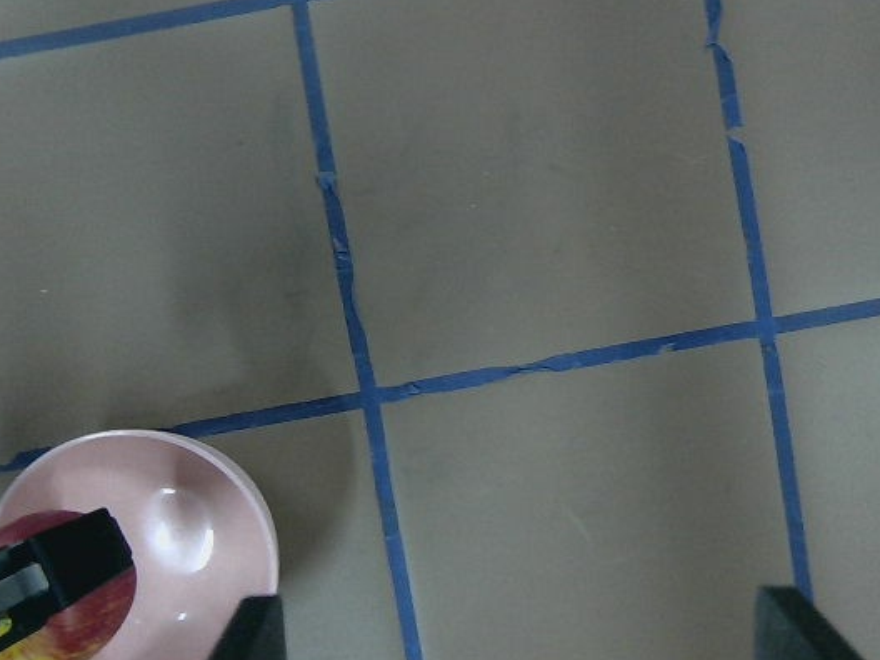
(1) Tell the distance of the fingers tips to the apple.
Options: 11.5 cm | 24.2 cm
Solution: 24.2 cm
